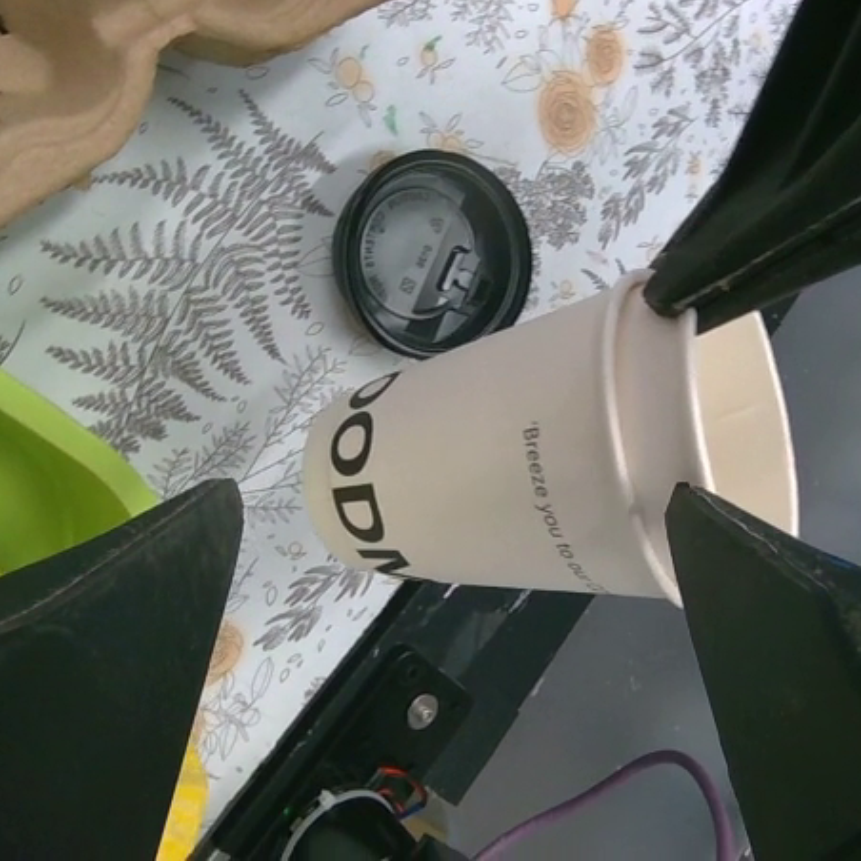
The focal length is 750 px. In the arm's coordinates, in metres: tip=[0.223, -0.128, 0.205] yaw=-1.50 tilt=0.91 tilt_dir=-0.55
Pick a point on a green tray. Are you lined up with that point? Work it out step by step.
Green tray: pixel (16, 479)
Where the gripper would land, going straight down: (173, 386)
Offset right in the picture: about -0.059 m
Offset up in the picture: about -0.028 m
Picture right, in the arm's axes = (cos(yaw), sin(yaw)) = (cos(-1.50), sin(-1.50)) = (0.071, -0.997)
Picture up, in the arm's axes = (-sin(yaw), cos(yaw)) = (0.997, 0.071)
Move = offset right * picture right + offset up * picture up = -0.059 * (0.071, -0.997) + (-0.028) * (0.997, 0.071) = (-0.032, 0.057) m
Goal = tip + move = (0.223, -0.128) + (-0.032, 0.057) = (0.191, -0.071) m
Length of the move = sqrt((-0.032)^2 + 0.057^2) = 0.065 m
Lined up (within 0.02 m)? 0.065 >= 0.02, so no
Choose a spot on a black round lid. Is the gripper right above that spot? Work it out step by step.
Black round lid: pixel (431, 242)
Where the gripper would land, going straight down: (173, 386)
Offset right in the picture: about 0.111 m
Offset up in the picture: about 0.058 m
Picture right, in the arm's axes = (cos(yaw), sin(yaw)) = (cos(-1.50), sin(-1.50)) = (0.071, -0.997)
Picture up, in the arm's axes = (-sin(yaw), cos(yaw)) = (0.997, 0.071)
Move = offset right * picture right + offset up * picture up = 0.111 * (0.071, -0.997) + 0.058 * (0.997, 0.071) = (0.066, -0.107) m
Goal = tip + move = (0.223, -0.128) + (0.066, -0.107) = (0.289, -0.235) m
Length of the move = sqrt(0.066^2 + (-0.107)^2) = 0.126 m
Lined up (within 0.02 m)? 0.126 >= 0.02, so no
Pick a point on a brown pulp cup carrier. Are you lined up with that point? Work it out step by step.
Brown pulp cup carrier: pixel (12, 56)
Where the gripper would land, going straight down: (173, 386)
Offset right in the picture: about -0.051 m
Offset up in the picture: about 0.109 m
Picture right, in the arm's axes = (cos(yaw), sin(yaw)) = (cos(-1.50), sin(-1.50)) = (0.071, -0.997)
Picture up, in the arm's axes = (-sin(yaw), cos(yaw)) = (0.997, 0.071)
Move = offset right * picture right + offset up * picture up = -0.051 * (0.071, -0.997) + 0.109 * (0.997, 0.071) = (0.105, 0.059) m
Goal = tip + move = (0.223, -0.128) + (0.105, 0.059) = (0.328, -0.069) m
Length of the move = sqrt(0.105^2 + 0.059^2) = 0.120 m
Lined up (within 0.02 m)? 0.120 >= 0.02, so no
